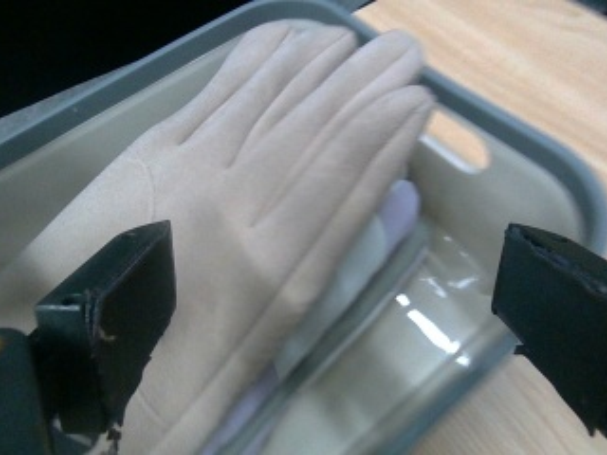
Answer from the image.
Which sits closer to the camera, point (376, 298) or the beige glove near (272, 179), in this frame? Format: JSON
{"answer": "beige glove near (272, 179)"}
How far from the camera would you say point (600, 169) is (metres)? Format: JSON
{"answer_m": 0.25}
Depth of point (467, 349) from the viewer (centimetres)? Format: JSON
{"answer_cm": 20}
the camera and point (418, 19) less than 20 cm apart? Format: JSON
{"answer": false}
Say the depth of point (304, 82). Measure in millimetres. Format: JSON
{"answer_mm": 147}
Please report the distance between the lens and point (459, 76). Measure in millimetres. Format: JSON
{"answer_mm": 296}
